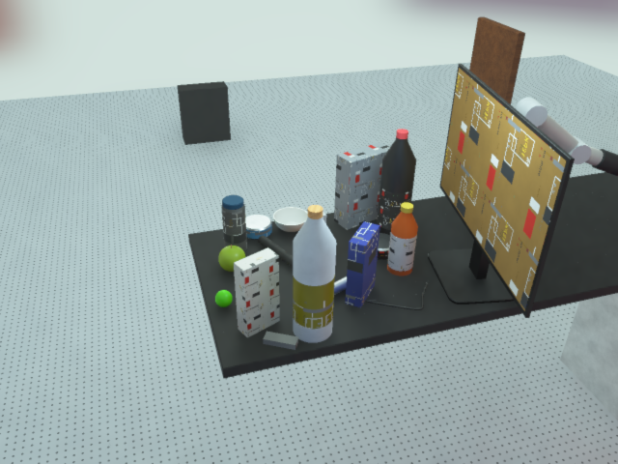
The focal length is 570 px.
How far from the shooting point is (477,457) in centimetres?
209.0

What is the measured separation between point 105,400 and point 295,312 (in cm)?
140.6

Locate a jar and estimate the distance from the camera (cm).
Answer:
[234,221], 147.1 cm

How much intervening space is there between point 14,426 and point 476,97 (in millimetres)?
2015

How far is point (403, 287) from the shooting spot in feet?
4.663

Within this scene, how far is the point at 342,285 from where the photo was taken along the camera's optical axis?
1.389 meters

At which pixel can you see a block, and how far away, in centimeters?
(280, 340), 123.5 centimeters

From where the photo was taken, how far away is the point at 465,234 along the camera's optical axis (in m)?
1.634

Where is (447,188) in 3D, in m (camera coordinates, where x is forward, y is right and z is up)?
(1.583, 0.382, 0.118)

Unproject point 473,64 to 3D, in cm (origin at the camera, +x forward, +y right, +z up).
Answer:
(268.8, 77.0, 78.3)

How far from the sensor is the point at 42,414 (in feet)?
7.309

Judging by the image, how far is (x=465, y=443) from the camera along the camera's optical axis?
7.028ft

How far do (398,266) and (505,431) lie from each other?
1130 millimetres

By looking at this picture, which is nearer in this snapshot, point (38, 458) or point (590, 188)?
point (590, 188)

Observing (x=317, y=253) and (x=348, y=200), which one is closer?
(x=317, y=253)

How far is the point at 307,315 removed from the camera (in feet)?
3.976

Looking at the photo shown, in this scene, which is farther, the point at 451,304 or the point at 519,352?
the point at 519,352

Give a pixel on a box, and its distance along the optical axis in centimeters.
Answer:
(362, 264), 128.7 centimeters

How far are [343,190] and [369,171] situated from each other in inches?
3.52

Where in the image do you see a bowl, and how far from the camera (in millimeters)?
(290, 218), 1674 millimeters

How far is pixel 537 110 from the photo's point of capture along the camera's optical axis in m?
1.430
